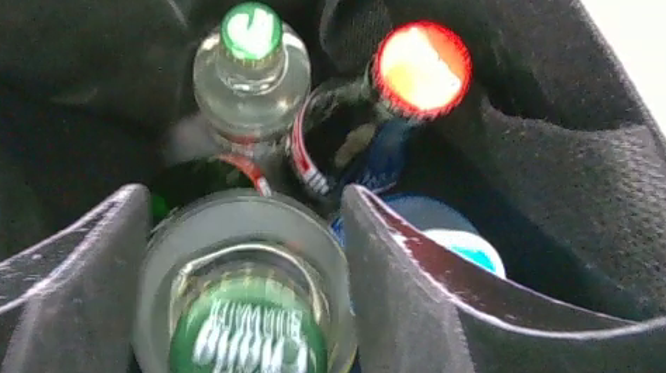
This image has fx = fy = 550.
1. How broad is the red cap @ (423, 62)? (Unit: cm) Digits only.
2.6
2. i need the depth for the red cap @ (423, 62)
(Unit: cm) Digits only.
15.0
3. For this image, determine the depth of the bottle @ (418, 89). (Unit: cm) Digits only.
14.9
